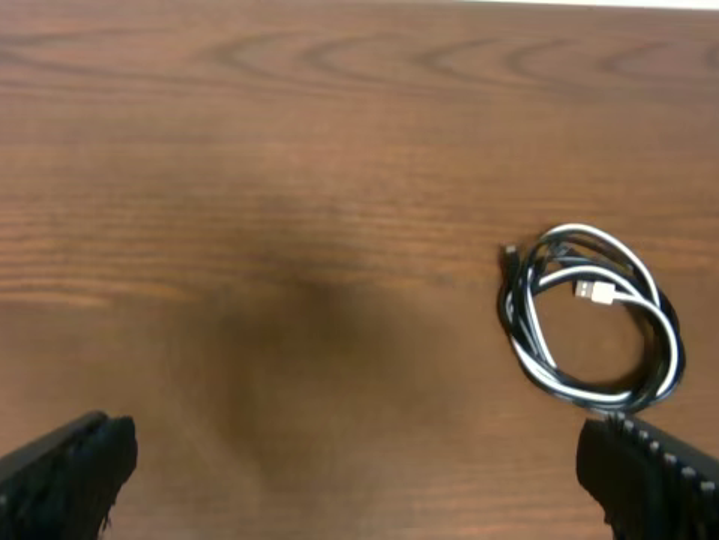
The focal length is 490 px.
**At which pixel can you see a coil, and how far away, in cm?**
(596, 396), 31.5 centimeters

**Measure the straight-line distance from the spot at (86, 480) to the spot at (665, 417).**
36.2 centimeters

